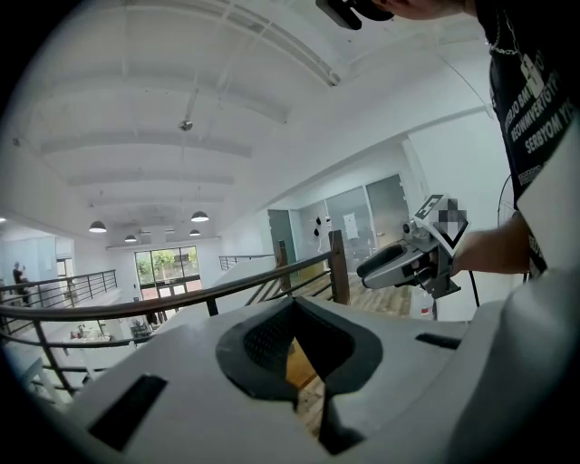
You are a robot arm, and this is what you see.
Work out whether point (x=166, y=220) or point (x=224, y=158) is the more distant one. point (x=166, y=220)
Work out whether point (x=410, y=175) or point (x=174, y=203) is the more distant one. point (x=174, y=203)
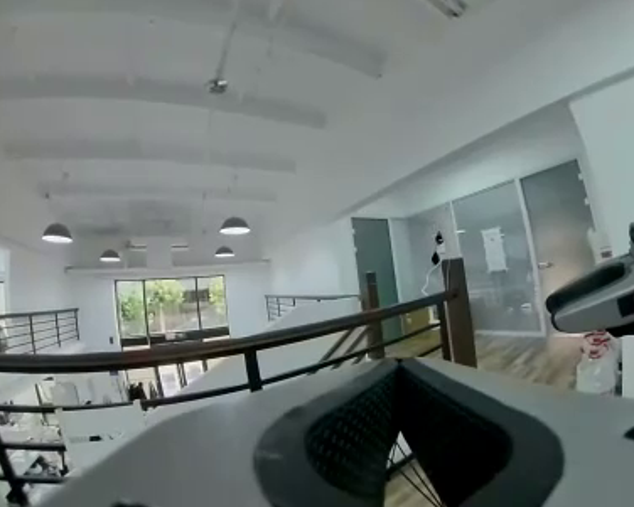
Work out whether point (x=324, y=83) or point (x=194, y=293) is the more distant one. point (x=194, y=293)
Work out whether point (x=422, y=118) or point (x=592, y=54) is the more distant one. point (x=422, y=118)
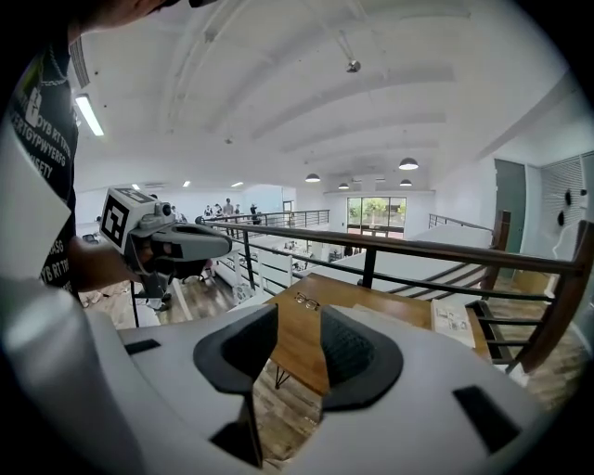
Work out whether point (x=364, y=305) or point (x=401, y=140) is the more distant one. point (x=401, y=140)
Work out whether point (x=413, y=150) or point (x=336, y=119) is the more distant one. point (x=413, y=150)
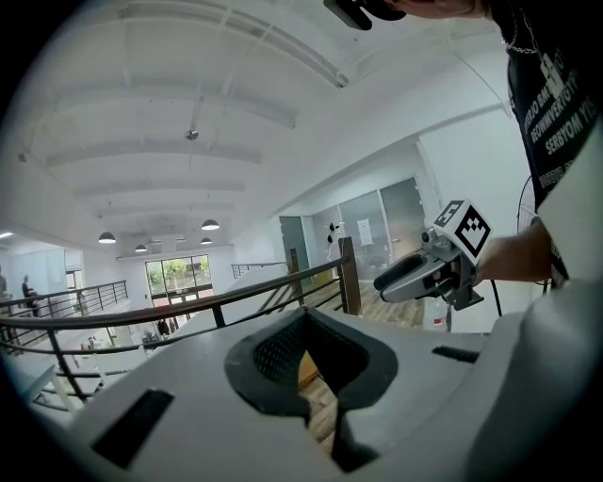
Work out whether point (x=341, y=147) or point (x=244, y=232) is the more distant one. point (x=244, y=232)
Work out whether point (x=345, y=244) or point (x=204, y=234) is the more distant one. point (x=204, y=234)
